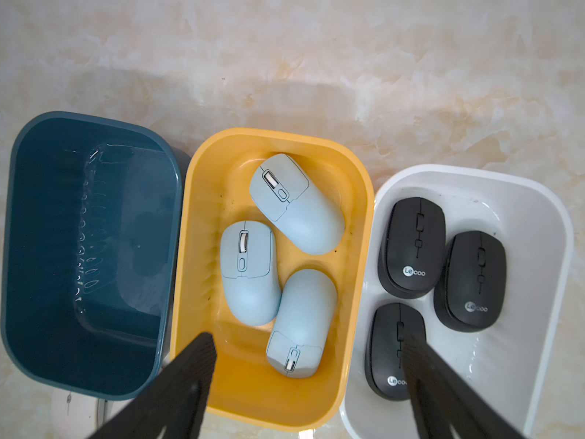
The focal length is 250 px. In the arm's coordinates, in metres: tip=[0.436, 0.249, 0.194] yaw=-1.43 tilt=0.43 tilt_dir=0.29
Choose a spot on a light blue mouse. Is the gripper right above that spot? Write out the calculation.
Light blue mouse: at (247, 250)
Going straight down, the gripper lands at: (321, 255)
Error right in the image ≈ -0.074 m
Error up in the image ≈ 0.008 m
Image right, in the arm's axes = (cos(yaw), sin(yaw)) = (cos(-1.43), sin(-1.43)) = (0.140, -0.990)
Image up, in the arm's axes = (-sin(yaw), cos(yaw)) = (0.990, 0.140)
Move = error right × image right + error up × image up = -0.074 × (0.140, -0.990) + 0.008 × (0.990, 0.140) = (-0.002, 0.074) m
Target = tip + move = (0.436, 0.249) + (-0.002, 0.074) = (0.434, 0.323) m
Length of the move = √((-0.002)² + 0.074²) = 0.074 m
Lined up (within 0.02 m)? 0.074 ≥ 0.02, so no
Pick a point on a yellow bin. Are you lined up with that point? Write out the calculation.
Yellow bin: at (264, 398)
Going straight down, the gripper lands at: (321, 255)
Error right in the image ≈ -0.054 m
Error up in the image ≈ -0.128 m
Image right, in the arm's axes = (cos(yaw), sin(yaw)) = (cos(-1.43), sin(-1.43)) = (0.140, -0.990)
Image up, in the arm's axes = (-sin(yaw), cos(yaw)) = (0.990, 0.140)
Move = error right × image right + error up × image up = -0.054 × (0.140, -0.990) + (-0.128) × (0.990, 0.140) = (-0.134, 0.036) m
Target = tip + move = (0.436, 0.249) + (-0.134, 0.036) = (0.302, 0.285) m
Length of the move = √((-0.134)² + 0.036²) = 0.139 m
Lined up (within 0.02 m)? 0.139 ≥ 0.02, so no
